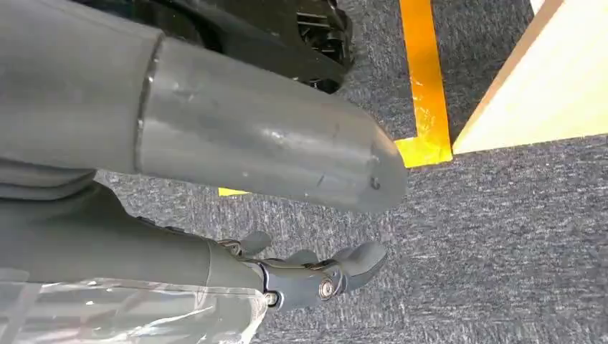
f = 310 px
**What is the depth value of point (478,144)?**
approx. 0.558 m

**Does point (290,19) or point (538,141) sit farther from the camera?**
point (538,141)

**What's the z-distance of point (386,313) from the camera?**
approx. 0.644 m

**Is it more than 0.3 m from the camera to point (589,319)?**
yes

**please estimate depth for point (404,305)**
approx. 0.636 m

**Along the viewing direction, how far away is point (502,268)?**
approx. 0.594 m

**What is the direct line distance between point (589,319) and point (502,268)?**
approx. 0.164 m

**How far apart, point to point, are point (386,313) and point (538,141)?**
approx. 0.447 m

